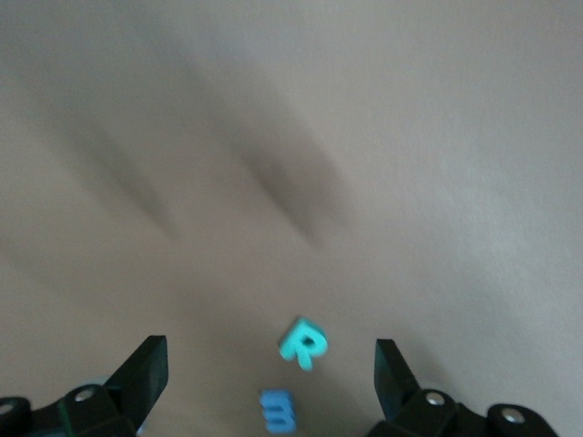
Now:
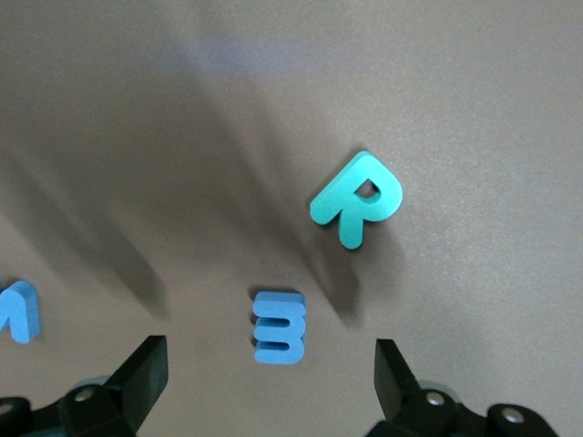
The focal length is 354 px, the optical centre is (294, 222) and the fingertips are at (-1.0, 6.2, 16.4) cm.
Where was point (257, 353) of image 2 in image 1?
[268, 427]
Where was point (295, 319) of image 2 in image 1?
[285, 406]
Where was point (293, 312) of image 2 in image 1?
[284, 403]
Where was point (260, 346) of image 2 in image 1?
[269, 423]
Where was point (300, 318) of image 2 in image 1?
[288, 406]
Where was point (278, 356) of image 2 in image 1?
[280, 427]
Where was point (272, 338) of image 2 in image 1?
[275, 417]
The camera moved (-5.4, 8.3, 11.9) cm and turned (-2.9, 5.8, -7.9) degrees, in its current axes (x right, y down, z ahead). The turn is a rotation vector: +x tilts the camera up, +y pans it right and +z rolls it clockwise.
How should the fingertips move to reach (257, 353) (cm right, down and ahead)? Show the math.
Same point in image 1: (268, 427)
Lens distortion: small
Corrected for the turn = (268, 427) rotated by (2.9, -5.8, 7.9) degrees = (206, 399)
Shift in x = 206 - 257 = -51 px
Pixels from centre = 206 - 294 = -88 px
Depth = (focal length * move right - pixels from centre * move ahead) / shift = (354 * (-5.4) - (-88) * 11.9) / (-51) = (-1911.6 - (-1047.2)) / (-51) = -864.4 / (-51) = 16.9 cm
Right of the camera = (x - centre x) * depth / focal length = (257 - 294) * 16.9 / 354 = -1.8 cm
Down from the camera = (y - centre y) * depth / focal length = (353 - 222) * 16.9 / 354 = 6.3 cm
From the fingertips = (right, down, depth) - fingertips = (-1.8, 6.3, 16.9) - (-1.0, 6.2, 16.4) = (-0.8, 0.1, 0.5) cm
Would closing now pinch that exact spot? yes
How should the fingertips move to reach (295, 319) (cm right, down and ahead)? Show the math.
Same point in image 1: (285, 406)
Lens distortion: small
Corrected for the turn = (285, 406) rotated by (2.9, -5.8, 7.9) degrees = (226, 380)
Shift in x = 226 - 295 = -69 px
Pixels from centre = 226 - 294 = -68 px
Depth = (focal length * move right - pixels from centre * move ahead) / shift = (354 * (-5.4) - (-68) * 11.9) / (-69) = (-1911.6 - (-809.2)) / (-69) = -1102.4 / (-69) = 16.0 cm
Right of the camera = (x - centre x) * depth / focal length = (295 - 294) * 16.0 / 354 = 0.0 cm
Down from the camera = (y - centre y) * depth / focal length = (319 - 222) * 16.0 / 354 = 4.4 cm
From the fingertips = (right, down, depth) - fingertips = (0.0, 4.4, 16.0) - (-1.0, 6.2, 16.4) = (1.0, -1.8, -0.4) cm
Would closing now pinch that exact spot? no
